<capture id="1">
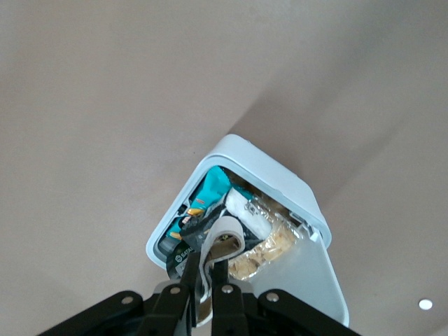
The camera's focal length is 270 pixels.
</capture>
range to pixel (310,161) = 36 centimetres
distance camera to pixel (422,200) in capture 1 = 35 centimetres
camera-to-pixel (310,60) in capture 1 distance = 32 centimetres
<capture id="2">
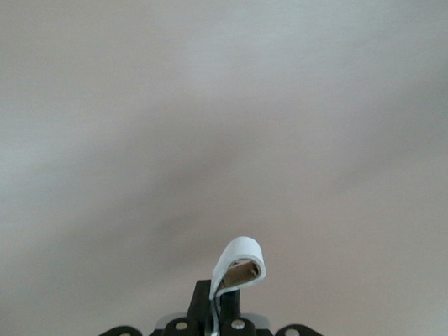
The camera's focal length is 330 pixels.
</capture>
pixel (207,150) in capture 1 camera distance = 37 centimetres
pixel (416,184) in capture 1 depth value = 35 centimetres
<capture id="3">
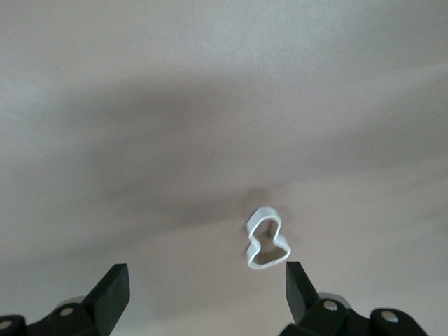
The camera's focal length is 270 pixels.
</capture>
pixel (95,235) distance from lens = 27 centimetres
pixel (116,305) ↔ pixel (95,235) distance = 15 centimetres
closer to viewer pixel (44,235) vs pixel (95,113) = pixel (95,113)
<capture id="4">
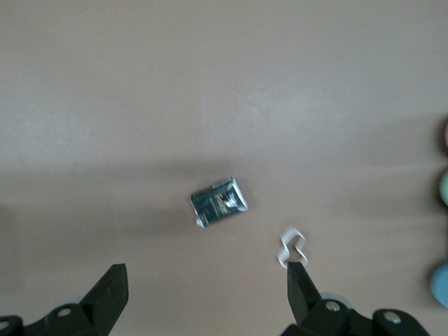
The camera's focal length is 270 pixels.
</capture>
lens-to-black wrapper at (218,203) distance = 41 centimetres
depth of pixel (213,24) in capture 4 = 40 centimetres
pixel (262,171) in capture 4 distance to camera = 42 centimetres
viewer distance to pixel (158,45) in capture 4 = 41 centimetres
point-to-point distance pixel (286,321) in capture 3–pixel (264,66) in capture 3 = 29 centimetres
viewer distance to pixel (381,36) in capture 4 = 39 centimetres
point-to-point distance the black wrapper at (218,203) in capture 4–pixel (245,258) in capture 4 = 11 centimetres
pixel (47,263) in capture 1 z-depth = 49 centimetres
